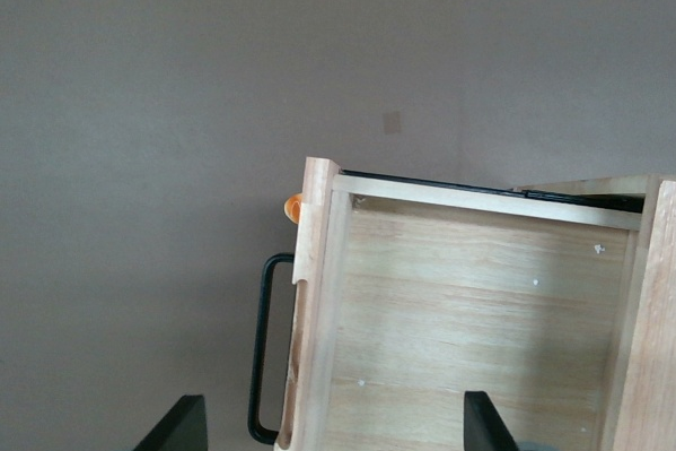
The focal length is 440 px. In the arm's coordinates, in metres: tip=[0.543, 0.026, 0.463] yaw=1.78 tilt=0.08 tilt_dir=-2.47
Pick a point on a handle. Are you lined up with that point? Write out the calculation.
Handle: at (261, 353)
Spot straight below the gripper: (359, 268)
Error right in the image ≈ -0.082 m
Error up in the image ≈ -0.064 m
Image right, in the arm's axes = (cos(yaw), sin(yaw)) = (cos(1.78), sin(1.78)) = (-0.208, 0.978)
Image up, in the arm's axes = (-sin(yaw), cos(yaw)) = (-0.978, -0.208)
Move = error right × image right + error up × image up = -0.082 × (-0.208, 0.978) + (-0.064) × (-0.978, -0.208) = (0.080, -0.067) m
Target = tip + move = (0.543, 0.026) + (0.080, -0.067) = (0.623, -0.041) m
Length of the move = √(0.080² + (-0.067)²) = 0.104 m
Lined up (within 0.02 m)? 0.104 ≥ 0.02, so no
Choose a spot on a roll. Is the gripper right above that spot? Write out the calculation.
Roll: at (290, 207)
Spot straight below the gripper: (359, 268)
Error right in the image ≈ -0.100 m
Error up in the image ≈ 0.055 m
Image right, in the arm's axes = (cos(yaw), sin(yaw)) = (cos(1.78), sin(1.78)) = (-0.208, 0.978)
Image up, in the arm's axes = (-sin(yaw), cos(yaw)) = (-0.978, -0.208)
Move = error right × image right + error up × image up = -0.100 × (-0.208, 0.978) + 0.055 × (-0.978, -0.208) = (-0.033, -0.109) m
Target = tip + move = (0.543, 0.026) + (-0.033, -0.109) = (0.510, -0.083) m
Length of the move = √((-0.033)² + (-0.109)²) = 0.114 m
Lined up (within 0.02 m)? 0.114 ≥ 0.02, so no
